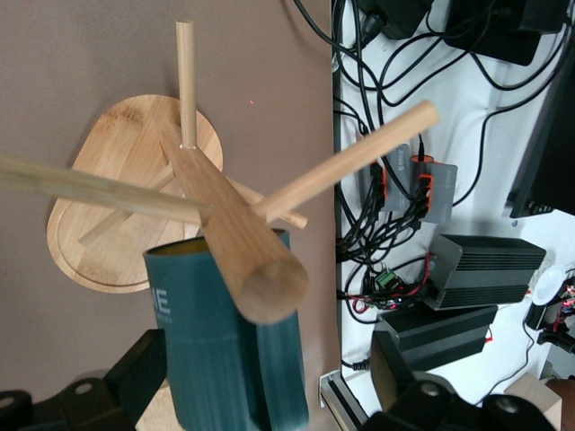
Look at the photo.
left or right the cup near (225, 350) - Left.
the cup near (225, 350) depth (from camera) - 15.0 centimeters.
